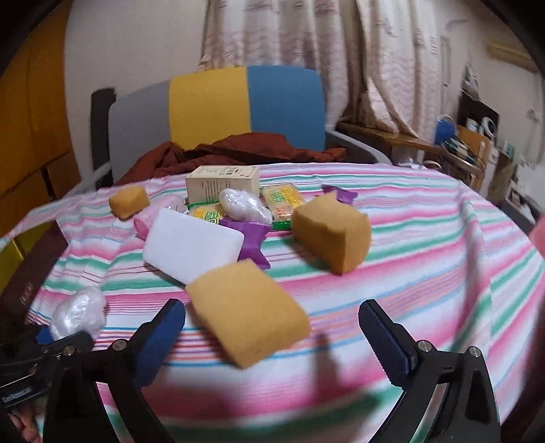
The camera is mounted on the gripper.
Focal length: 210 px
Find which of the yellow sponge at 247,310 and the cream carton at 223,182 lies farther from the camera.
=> The cream carton.
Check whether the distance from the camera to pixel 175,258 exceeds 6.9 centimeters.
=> Yes.
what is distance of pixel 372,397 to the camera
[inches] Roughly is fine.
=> ~4 inches.
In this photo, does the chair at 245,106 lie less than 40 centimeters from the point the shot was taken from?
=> No.
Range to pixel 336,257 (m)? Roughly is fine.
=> ~0.18 meters.
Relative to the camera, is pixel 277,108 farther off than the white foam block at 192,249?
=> Yes.
